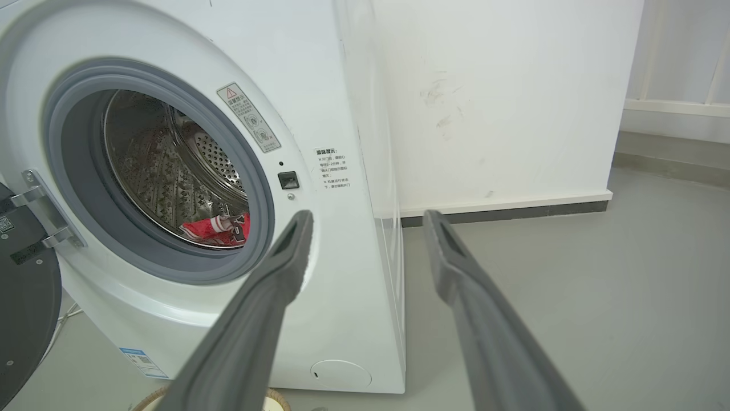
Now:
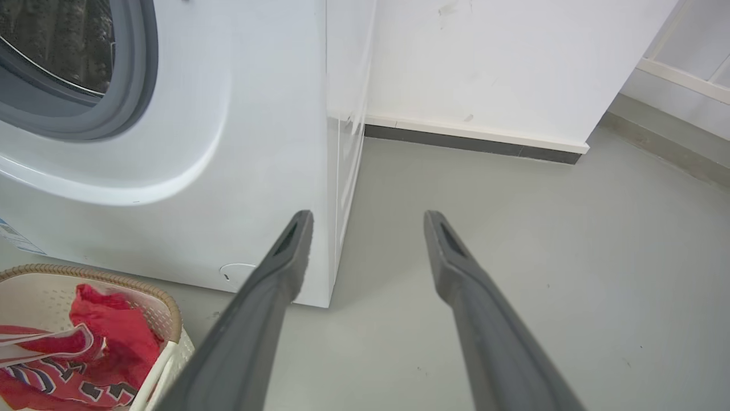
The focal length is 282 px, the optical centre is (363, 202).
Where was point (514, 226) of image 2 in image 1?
[563, 284]
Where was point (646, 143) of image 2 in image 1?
[673, 172]
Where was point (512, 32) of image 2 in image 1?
[502, 124]
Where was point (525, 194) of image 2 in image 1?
[565, 250]
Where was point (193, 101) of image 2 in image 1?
hidden
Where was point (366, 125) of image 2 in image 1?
[402, 218]
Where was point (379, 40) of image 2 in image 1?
[398, 155]
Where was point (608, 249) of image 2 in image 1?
[665, 286]
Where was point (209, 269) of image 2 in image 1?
[303, 369]
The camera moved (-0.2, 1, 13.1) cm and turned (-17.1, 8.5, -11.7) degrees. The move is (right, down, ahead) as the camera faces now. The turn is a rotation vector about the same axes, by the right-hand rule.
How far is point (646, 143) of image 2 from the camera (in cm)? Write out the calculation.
Same point in image 1: (673, 172)
Lens distortion: too large to triangulate
Estimated depth ≈ 100.5 cm
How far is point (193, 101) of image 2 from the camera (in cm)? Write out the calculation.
Same point in image 1: hidden, so can't triangulate
Estimated depth ≈ 24.4 cm
